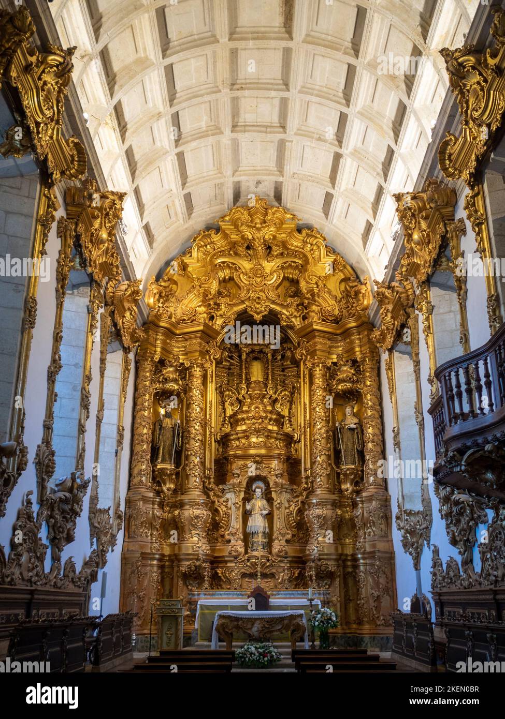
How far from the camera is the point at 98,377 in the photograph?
16.6 m

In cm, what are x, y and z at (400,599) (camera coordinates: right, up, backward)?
(392, -637, -1827)

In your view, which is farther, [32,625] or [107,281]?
[107,281]

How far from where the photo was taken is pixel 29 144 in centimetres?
1081

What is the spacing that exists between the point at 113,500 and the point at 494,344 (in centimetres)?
1195

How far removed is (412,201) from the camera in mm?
14430

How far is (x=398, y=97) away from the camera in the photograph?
16031 mm

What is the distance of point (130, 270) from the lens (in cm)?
1931

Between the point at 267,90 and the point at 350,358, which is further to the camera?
the point at 350,358

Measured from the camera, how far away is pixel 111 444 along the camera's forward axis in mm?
18562

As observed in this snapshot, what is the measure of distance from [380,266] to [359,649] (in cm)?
1212

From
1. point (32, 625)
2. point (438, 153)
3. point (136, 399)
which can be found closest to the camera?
point (32, 625)

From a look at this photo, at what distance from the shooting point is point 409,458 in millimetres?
18250

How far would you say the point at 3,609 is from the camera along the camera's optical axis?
32.9 ft

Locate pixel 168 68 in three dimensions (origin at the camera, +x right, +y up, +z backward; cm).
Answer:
(-204, 704, -1662)

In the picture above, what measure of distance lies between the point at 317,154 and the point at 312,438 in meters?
8.54

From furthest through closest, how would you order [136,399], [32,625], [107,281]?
[136,399] > [107,281] > [32,625]

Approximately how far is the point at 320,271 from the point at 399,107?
7.20 m

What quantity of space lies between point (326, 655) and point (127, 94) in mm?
12834

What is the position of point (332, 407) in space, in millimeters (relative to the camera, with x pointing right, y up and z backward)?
(2532, -1537, -21891)

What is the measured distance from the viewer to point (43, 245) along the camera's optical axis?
1153 centimetres

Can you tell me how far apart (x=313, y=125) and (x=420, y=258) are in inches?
239

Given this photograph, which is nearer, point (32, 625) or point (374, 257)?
point (32, 625)
